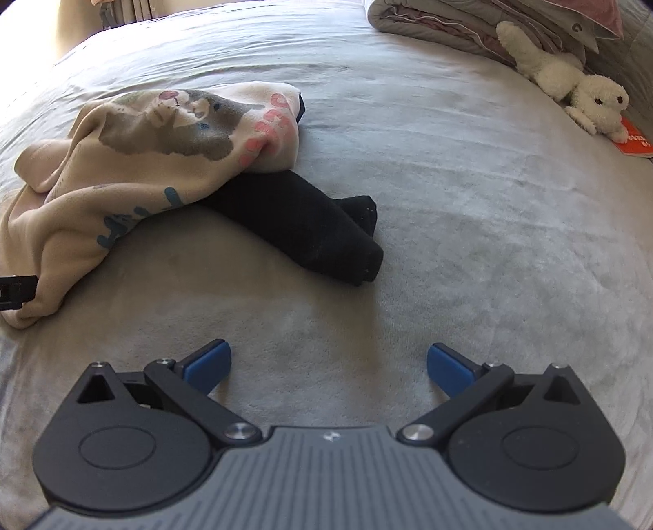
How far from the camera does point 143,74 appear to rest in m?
0.38

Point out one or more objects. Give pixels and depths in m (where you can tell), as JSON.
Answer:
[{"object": "black garment", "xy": [302, 228], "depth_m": 0.171}, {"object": "white plush toy", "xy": [571, 77]}, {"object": "orange booklet", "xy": [636, 140]}]

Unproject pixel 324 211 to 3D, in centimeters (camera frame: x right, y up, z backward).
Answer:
(-0.3, 3.4, -17.2)

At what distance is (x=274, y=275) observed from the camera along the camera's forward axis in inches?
6.75

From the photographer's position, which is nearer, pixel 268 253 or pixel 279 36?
pixel 268 253

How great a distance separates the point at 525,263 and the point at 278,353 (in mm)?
173

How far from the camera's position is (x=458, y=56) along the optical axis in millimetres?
446

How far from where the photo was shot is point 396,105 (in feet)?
0.97

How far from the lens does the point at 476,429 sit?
5.4 cm

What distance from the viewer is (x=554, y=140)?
0.30 meters

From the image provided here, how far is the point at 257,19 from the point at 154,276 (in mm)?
829

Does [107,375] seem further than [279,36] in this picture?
No

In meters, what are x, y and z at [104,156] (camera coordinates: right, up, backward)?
(-0.153, 0.077, -0.153)

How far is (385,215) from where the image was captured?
0.646ft

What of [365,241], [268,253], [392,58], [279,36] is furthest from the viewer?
[279,36]

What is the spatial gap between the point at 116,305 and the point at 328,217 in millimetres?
143

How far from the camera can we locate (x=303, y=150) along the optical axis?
236 millimetres

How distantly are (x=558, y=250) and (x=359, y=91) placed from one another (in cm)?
27.3
